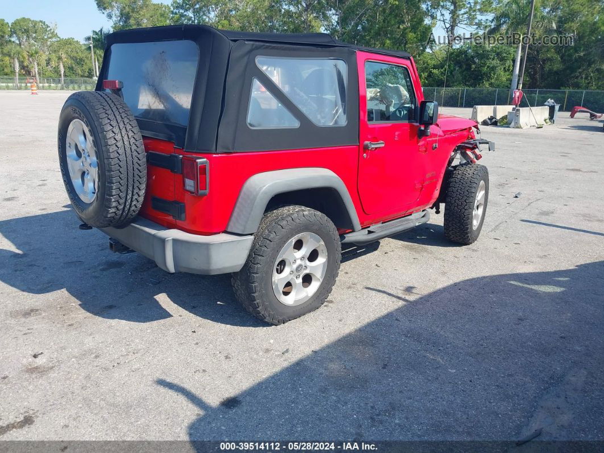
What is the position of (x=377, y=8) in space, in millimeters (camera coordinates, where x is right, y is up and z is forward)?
(7264, 20931, 46156)

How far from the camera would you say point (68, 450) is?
2.35 meters

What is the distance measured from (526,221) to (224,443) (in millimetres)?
5510

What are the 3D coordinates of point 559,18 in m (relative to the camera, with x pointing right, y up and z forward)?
(24.51, 19.77, 45.62)

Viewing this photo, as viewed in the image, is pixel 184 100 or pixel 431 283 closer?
pixel 184 100

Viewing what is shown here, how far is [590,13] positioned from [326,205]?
170 feet

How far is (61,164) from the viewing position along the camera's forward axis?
3707 mm

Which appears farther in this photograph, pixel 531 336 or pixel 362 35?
pixel 362 35

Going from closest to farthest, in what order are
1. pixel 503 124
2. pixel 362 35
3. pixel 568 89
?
1. pixel 503 124
2. pixel 568 89
3. pixel 362 35

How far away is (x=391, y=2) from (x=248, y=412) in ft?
160

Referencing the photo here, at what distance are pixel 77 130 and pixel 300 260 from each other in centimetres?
184

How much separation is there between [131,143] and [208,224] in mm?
721

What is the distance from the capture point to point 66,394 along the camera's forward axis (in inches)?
109

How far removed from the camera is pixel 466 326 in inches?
144

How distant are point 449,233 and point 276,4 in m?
52.4

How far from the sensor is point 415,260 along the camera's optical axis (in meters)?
5.05

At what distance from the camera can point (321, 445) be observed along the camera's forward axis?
2428 millimetres

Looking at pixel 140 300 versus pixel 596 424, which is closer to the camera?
pixel 596 424

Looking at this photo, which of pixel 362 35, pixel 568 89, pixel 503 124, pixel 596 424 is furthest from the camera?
pixel 362 35

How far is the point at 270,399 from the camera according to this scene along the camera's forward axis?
2.77m

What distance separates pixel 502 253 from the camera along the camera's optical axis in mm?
5293

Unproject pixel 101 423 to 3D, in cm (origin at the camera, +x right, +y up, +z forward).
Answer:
(-106, -104, 254)

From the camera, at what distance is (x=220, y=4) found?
74.2 meters
